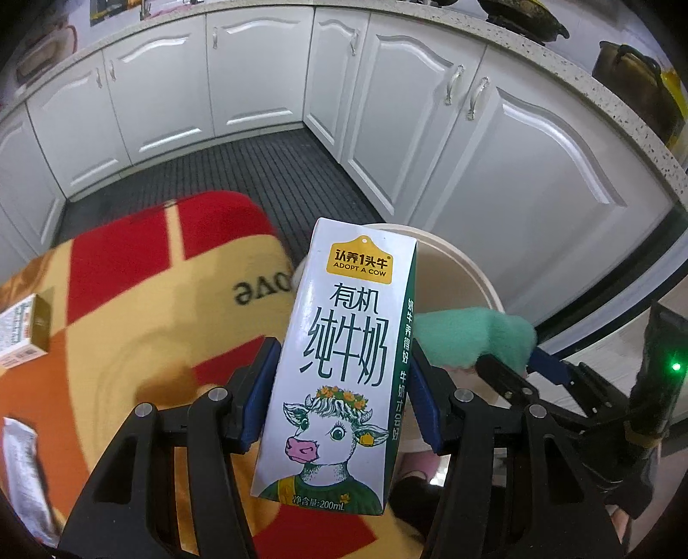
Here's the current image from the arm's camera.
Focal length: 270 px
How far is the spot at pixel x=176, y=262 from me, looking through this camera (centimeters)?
around 18.4 cm

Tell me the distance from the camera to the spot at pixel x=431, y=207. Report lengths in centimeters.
around 66.6 cm

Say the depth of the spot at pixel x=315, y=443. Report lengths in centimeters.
around 7.8 cm

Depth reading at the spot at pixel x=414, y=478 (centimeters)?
around 46.7 cm

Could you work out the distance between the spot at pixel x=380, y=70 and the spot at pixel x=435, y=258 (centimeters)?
around 64.6 cm

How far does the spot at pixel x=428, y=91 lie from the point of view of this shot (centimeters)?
around 49.9 cm

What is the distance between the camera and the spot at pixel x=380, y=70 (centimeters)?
around 59.6 cm

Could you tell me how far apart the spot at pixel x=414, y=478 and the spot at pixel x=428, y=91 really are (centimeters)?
around 91.8 cm

